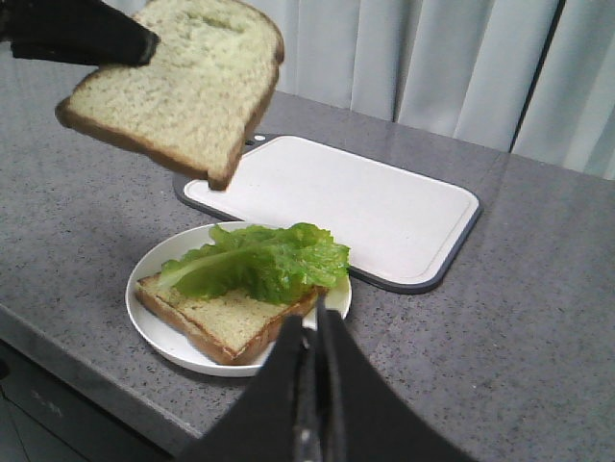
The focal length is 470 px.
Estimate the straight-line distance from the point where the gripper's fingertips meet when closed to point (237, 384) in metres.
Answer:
0.240

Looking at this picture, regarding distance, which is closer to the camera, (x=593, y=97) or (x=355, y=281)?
(x=355, y=281)

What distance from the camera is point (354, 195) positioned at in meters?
0.571

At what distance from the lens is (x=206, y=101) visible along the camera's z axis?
0.304 metres

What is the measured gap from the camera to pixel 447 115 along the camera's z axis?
785 millimetres

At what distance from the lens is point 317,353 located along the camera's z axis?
0.311ft

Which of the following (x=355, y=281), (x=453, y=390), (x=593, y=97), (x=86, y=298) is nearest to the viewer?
(x=453, y=390)

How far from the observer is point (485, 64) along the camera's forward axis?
70.9 centimetres

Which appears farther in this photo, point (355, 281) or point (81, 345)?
point (355, 281)

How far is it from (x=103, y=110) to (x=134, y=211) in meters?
0.235

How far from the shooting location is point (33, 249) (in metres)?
0.446

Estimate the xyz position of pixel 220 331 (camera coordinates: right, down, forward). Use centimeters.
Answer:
(-6.1, 8.1, 34.5)

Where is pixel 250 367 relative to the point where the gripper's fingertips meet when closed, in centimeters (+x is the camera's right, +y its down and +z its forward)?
(-4.0, 6.9, 20.8)

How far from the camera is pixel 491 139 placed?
75.4 centimetres

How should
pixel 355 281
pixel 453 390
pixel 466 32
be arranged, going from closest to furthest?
pixel 453 390 < pixel 355 281 < pixel 466 32

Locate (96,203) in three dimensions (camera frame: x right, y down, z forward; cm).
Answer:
(-22.8, -1.8, 52.2)

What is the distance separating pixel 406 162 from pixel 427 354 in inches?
14.45

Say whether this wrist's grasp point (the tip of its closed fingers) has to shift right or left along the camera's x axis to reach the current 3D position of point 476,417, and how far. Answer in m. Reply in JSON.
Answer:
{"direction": "right", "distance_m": 0.116}

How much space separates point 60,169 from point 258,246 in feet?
1.059

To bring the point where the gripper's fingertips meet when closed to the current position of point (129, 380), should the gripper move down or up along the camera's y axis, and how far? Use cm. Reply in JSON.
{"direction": "down", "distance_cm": 8.0}

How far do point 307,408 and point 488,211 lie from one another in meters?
0.545

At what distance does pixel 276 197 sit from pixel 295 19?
1.390ft

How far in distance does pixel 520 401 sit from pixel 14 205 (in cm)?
51.0

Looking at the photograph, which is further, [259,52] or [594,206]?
[594,206]

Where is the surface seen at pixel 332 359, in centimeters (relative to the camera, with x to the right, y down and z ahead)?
(0.5, 2.6, 8.9)

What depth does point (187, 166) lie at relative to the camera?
0.945 ft

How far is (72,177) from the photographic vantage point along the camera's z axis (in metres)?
0.566
